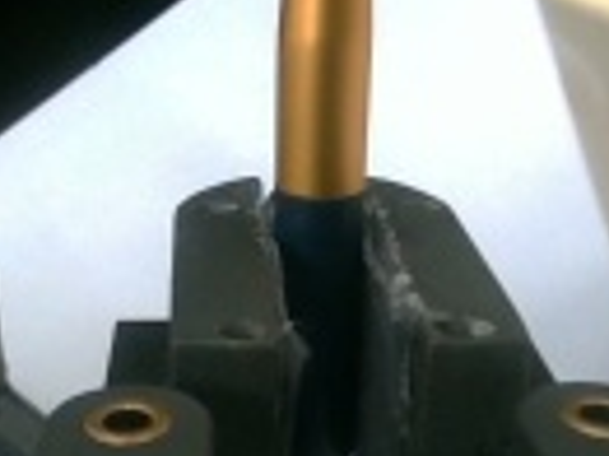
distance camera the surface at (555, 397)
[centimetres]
8.1cm.
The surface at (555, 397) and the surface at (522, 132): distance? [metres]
0.259m.
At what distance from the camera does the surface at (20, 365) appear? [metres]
0.349m.
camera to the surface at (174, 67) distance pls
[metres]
0.447m.
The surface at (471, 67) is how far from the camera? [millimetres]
365mm.
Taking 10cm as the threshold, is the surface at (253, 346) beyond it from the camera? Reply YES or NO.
NO.
